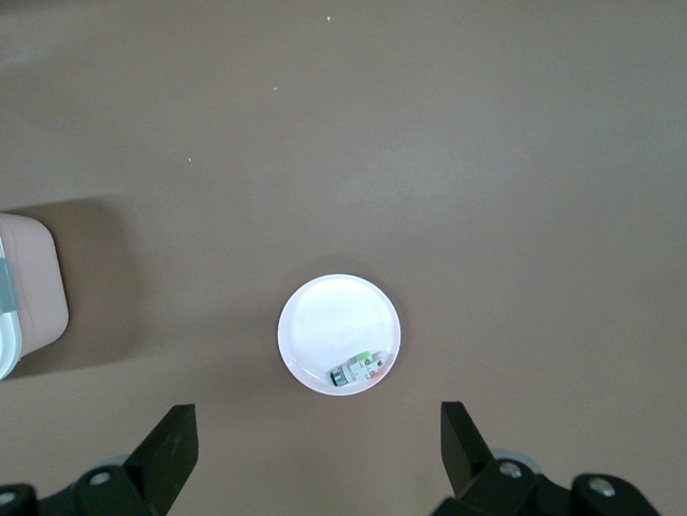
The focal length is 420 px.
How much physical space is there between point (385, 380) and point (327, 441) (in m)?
0.14

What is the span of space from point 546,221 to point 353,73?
0.37 meters

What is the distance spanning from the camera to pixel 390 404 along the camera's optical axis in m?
0.65

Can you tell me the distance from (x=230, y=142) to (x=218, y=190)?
0.245ft

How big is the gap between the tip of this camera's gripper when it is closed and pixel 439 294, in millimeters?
497

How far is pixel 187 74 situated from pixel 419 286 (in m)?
0.47

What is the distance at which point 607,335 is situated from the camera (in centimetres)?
63.8

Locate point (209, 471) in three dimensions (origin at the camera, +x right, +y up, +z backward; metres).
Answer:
(-0.218, -0.339, -0.660)

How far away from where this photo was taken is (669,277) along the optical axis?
63.0 centimetres

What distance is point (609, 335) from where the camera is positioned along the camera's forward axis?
2.093ft

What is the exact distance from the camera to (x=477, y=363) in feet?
2.11

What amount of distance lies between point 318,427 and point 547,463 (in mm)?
369

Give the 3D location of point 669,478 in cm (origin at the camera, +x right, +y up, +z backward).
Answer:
(51.1, -34.6, -65.2)

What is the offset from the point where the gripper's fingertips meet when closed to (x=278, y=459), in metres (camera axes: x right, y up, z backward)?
(-0.096, -0.258, -0.494)

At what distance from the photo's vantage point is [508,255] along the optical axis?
0.63 m

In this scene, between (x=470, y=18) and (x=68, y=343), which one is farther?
(x=68, y=343)

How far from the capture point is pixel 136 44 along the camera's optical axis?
24.23 inches

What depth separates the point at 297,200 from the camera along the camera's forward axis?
2.065 feet

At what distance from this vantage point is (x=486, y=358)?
643 millimetres

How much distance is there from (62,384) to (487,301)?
681 mm

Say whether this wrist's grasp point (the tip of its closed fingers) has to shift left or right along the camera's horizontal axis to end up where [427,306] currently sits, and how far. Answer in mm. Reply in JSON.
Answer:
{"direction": "right", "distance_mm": 136}

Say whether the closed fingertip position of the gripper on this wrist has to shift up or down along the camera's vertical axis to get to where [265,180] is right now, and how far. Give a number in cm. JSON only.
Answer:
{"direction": "up", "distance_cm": 18.0}

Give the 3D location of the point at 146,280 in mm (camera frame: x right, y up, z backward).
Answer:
(-309, -31, -640)

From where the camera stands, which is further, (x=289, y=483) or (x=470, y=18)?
(x=289, y=483)
